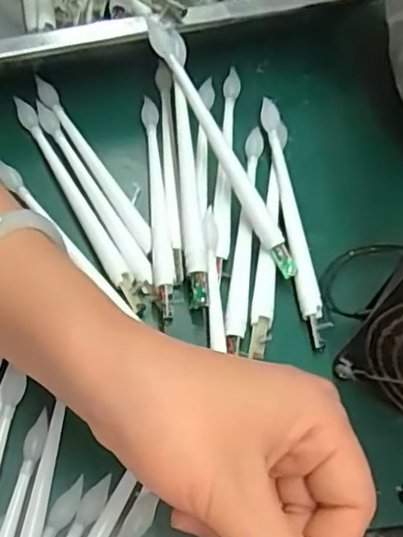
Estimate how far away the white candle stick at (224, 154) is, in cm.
33.0
